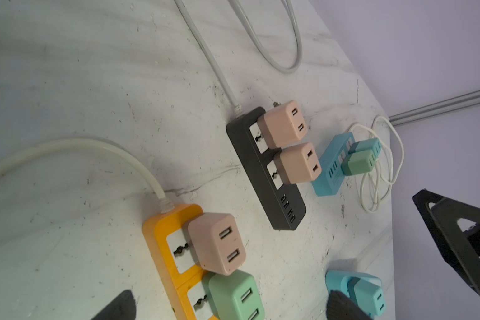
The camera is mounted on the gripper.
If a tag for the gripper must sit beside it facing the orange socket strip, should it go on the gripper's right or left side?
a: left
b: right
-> a
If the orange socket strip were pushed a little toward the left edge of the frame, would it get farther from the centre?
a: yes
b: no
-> a
